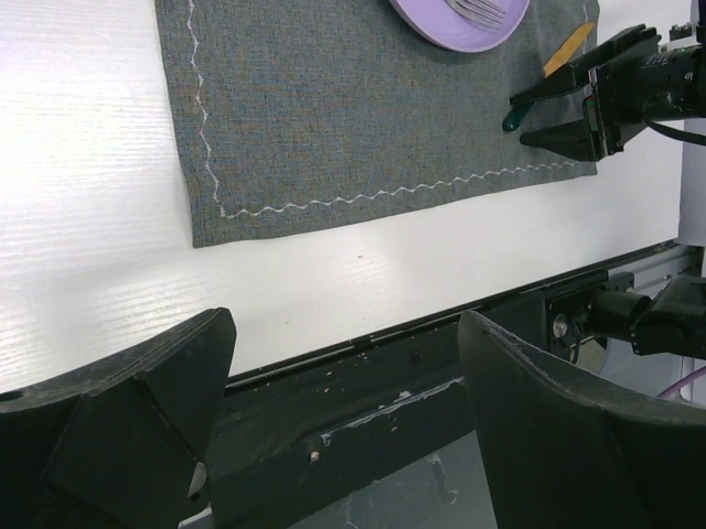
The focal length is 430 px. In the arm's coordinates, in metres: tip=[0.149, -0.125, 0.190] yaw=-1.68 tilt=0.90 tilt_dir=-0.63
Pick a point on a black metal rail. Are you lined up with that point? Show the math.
Black metal rail: pixel (364, 386)
Where the gripper would land if lowered vertically: (214, 260)
Offset right in the image ~ 0.127 m
Offset up in the image ~ -0.123 m
Image right, in the arm's axes = (cos(yaw), sin(yaw)) = (cos(-1.68), sin(-1.68)) = (-0.109, -0.994)
Image up, in the arm's axes = (-sin(yaw), cos(yaw)) = (0.994, -0.109)
Move = offset right * image right + offset up * image up = 0.127 * (-0.109, -0.994) + (-0.123) * (0.994, -0.109) = (-0.136, -0.113) m
Target = tip + move = (0.149, -0.125) + (-0.136, -0.113) = (0.013, -0.238) m
Length of the move = sqrt((-0.136)**2 + (-0.113)**2) = 0.177 m
Lined up (within 0.02 m)? 0.177 >= 0.02, so no
